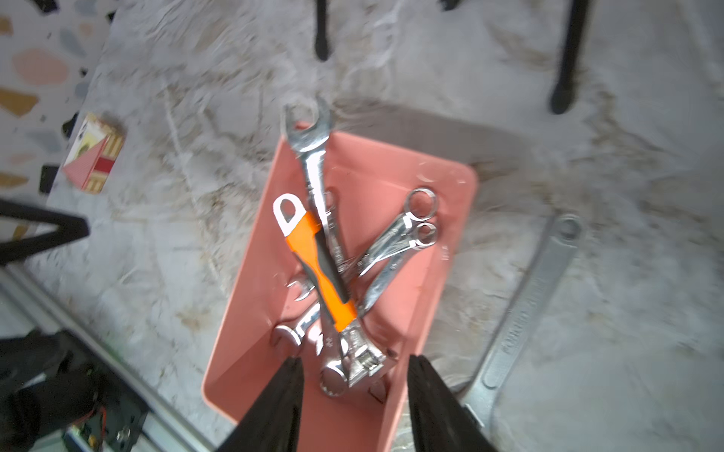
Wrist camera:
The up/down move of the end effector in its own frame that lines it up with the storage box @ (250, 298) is 2.8 inches down.
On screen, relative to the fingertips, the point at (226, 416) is lower.
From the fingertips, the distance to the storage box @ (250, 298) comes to 6.6 inches.
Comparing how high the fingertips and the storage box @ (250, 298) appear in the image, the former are lower.
